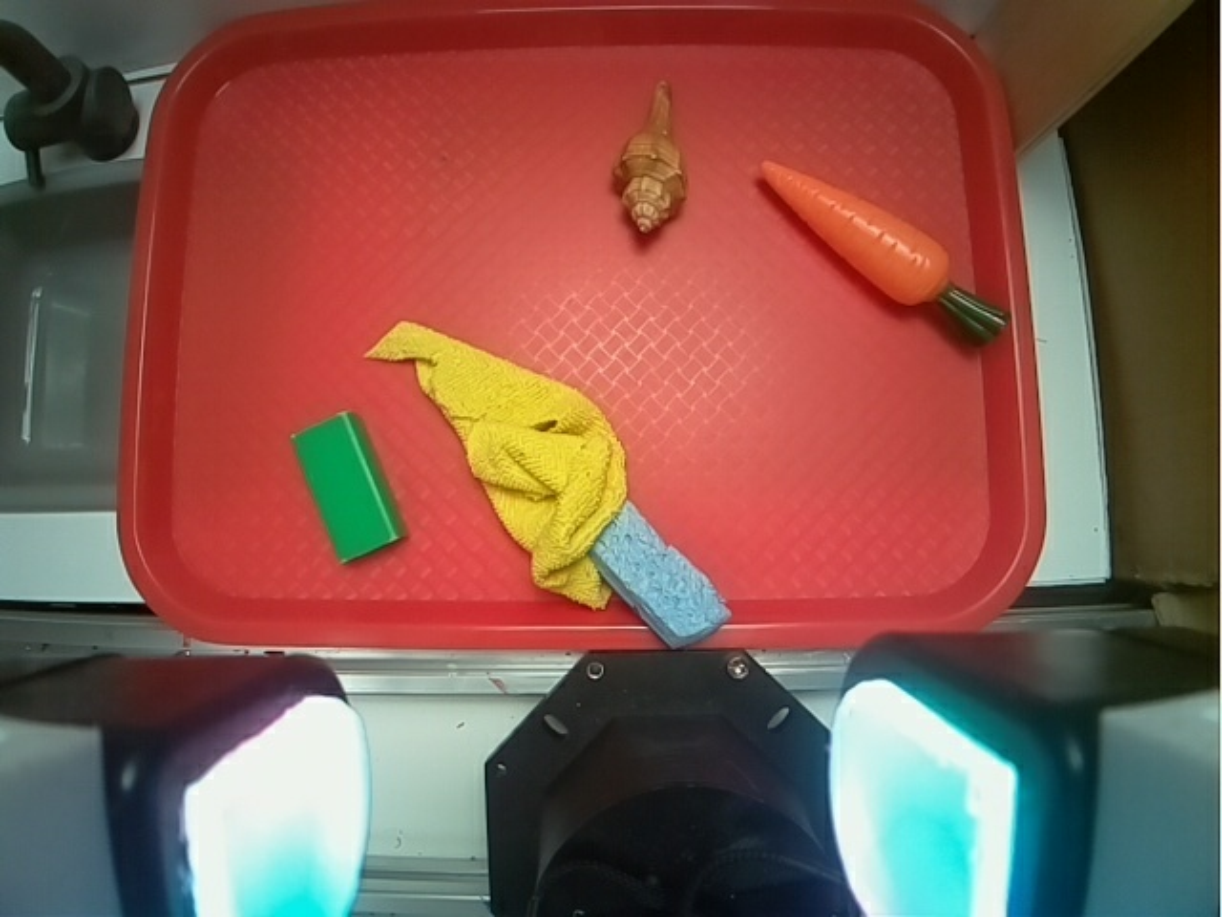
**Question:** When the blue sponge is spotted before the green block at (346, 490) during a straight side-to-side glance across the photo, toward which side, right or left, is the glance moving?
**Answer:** left

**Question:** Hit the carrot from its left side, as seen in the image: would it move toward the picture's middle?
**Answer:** no

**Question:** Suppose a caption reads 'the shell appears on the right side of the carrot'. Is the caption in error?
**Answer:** yes

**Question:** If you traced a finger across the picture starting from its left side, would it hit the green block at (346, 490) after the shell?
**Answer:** no

